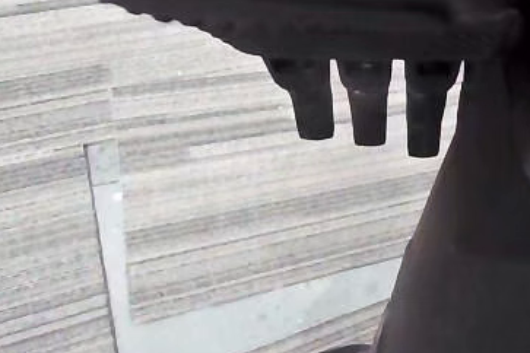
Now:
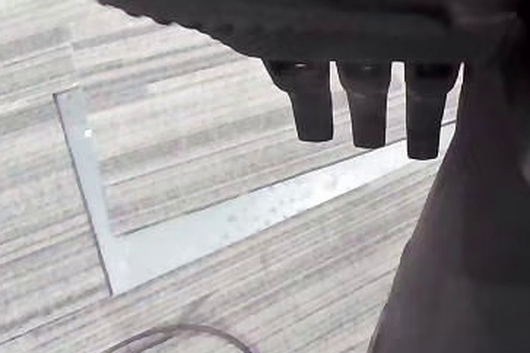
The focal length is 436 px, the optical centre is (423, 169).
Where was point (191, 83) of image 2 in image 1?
moved
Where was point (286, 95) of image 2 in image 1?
moved
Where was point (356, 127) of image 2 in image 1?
on the gripper
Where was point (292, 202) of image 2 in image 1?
moved
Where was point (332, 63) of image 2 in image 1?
on the gripper
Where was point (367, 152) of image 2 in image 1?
moved
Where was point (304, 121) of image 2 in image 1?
on the gripper
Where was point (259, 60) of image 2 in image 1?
moved
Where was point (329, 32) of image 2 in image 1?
on the gripper
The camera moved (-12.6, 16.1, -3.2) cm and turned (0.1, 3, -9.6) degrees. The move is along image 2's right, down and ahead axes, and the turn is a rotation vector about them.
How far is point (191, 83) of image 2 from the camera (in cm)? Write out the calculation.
In image 1: it moved, so can't triangulate
Depth by eye ~ 5.7 cm
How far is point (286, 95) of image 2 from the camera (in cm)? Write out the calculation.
In image 1: it moved, so can't triangulate
Depth by eye ~ 5.8 cm
